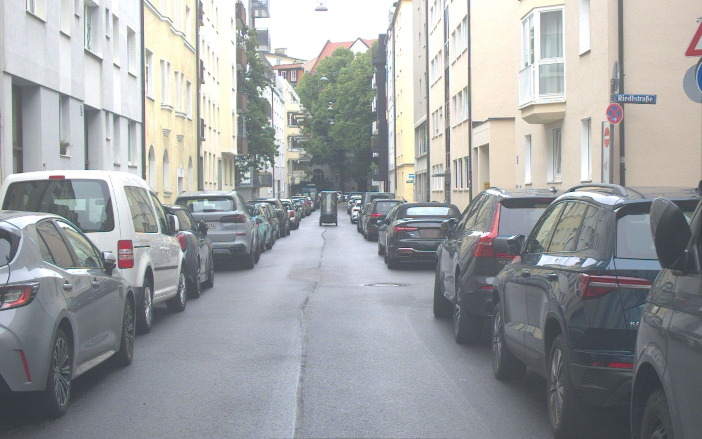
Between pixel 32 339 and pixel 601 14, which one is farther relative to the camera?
pixel 601 14

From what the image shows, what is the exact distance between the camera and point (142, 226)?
44.5 feet

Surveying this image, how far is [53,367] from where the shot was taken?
822cm

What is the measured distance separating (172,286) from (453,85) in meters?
46.1

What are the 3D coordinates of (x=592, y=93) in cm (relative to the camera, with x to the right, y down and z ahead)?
(539, -268, 2771)

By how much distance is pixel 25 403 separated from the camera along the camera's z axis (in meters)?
8.23

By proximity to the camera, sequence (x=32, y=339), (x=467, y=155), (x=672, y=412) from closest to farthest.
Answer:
(x=672, y=412) → (x=32, y=339) → (x=467, y=155)

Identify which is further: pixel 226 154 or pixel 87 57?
pixel 226 154

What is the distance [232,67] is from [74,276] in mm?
62879

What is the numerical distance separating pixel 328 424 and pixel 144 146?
31.9 m

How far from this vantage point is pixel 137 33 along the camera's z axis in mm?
37328

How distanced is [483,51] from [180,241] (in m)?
33.1

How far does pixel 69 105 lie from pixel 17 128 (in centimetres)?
461

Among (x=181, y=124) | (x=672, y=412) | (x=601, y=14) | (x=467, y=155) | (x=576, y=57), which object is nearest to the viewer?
(x=672, y=412)

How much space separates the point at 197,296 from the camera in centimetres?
1693

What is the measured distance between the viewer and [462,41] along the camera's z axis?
55.6 meters

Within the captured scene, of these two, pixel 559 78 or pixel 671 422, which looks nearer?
pixel 671 422

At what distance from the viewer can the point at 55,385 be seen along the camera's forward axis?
8.28 m

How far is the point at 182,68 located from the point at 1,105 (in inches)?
991

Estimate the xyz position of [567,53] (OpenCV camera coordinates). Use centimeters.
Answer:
(523, -384, 3000)

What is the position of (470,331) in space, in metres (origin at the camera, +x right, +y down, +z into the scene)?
(1.23, 1.17, 12.71)

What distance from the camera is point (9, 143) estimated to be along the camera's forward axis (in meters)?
23.3

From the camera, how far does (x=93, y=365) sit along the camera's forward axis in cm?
955
